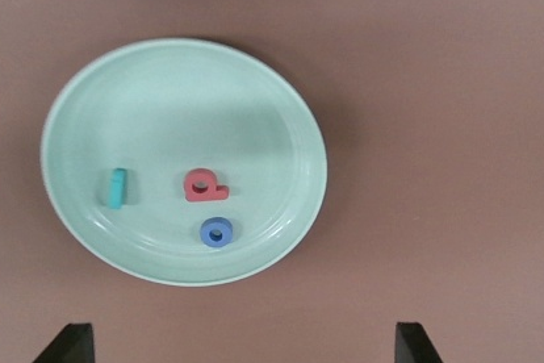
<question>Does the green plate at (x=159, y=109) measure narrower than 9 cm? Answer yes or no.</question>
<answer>no</answer>
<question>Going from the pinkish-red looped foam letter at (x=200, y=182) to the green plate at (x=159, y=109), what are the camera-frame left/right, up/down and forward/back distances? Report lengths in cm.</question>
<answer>left by 2.5 cm / up by 5.3 cm / back by 2.4 cm</answer>
